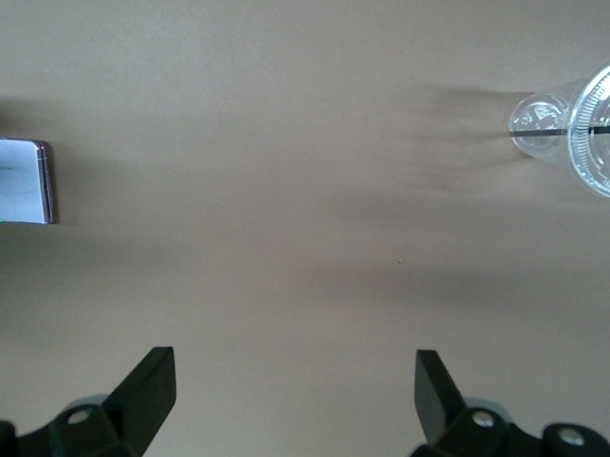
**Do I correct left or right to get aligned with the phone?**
Left.

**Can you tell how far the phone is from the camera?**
41.1cm.

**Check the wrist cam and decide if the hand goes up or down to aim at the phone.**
Up.

